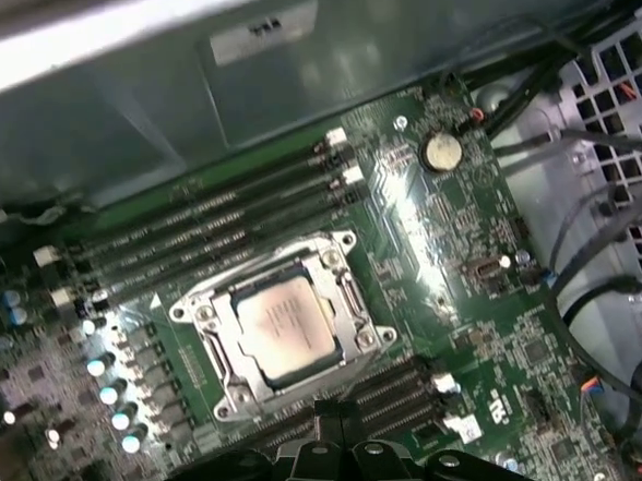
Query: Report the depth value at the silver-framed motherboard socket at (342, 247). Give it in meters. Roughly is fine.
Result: 0.23 m.
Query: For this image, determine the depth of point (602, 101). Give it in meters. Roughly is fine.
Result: 0.24 m.
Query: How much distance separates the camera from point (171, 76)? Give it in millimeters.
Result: 116 mm.
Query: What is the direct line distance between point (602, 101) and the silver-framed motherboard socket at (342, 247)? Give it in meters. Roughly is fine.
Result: 0.16 m.
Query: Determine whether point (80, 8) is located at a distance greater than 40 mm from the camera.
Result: Yes.
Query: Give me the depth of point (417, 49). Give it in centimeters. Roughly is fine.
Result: 19 cm.
